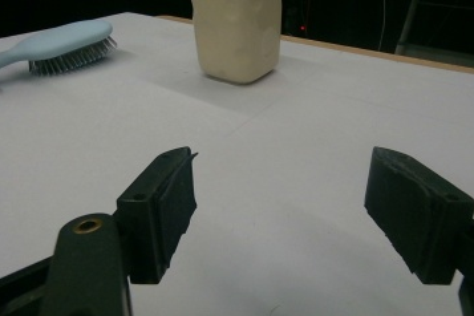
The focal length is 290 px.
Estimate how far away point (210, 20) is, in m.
0.296
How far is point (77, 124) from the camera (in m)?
0.262
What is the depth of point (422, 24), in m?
1.456
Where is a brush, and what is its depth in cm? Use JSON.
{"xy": [64, 48], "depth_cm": 35.5}
